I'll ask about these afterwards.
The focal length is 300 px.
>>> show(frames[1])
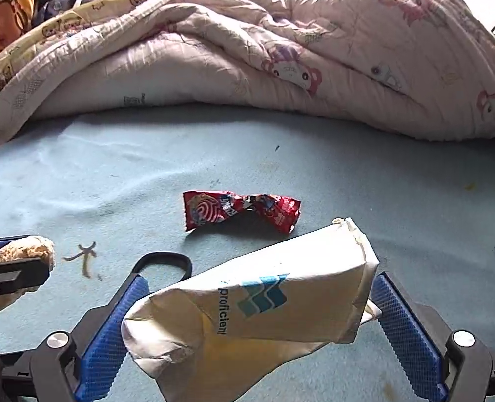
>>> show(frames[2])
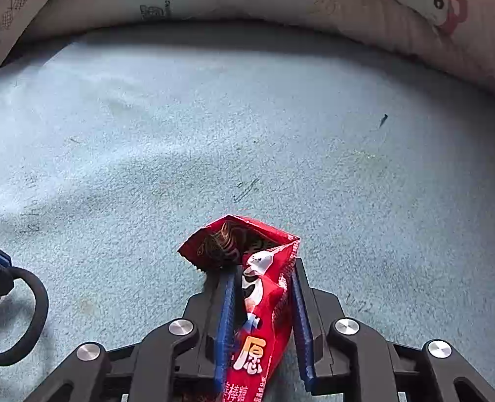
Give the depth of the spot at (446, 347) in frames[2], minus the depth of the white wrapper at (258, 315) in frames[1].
-27mm
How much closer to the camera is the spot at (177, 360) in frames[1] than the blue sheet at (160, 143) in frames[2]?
101mm
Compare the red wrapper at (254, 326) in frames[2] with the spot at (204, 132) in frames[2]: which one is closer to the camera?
the red wrapper at (254, 326) in frames[2]
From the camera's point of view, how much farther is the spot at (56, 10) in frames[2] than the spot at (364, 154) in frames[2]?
128mm
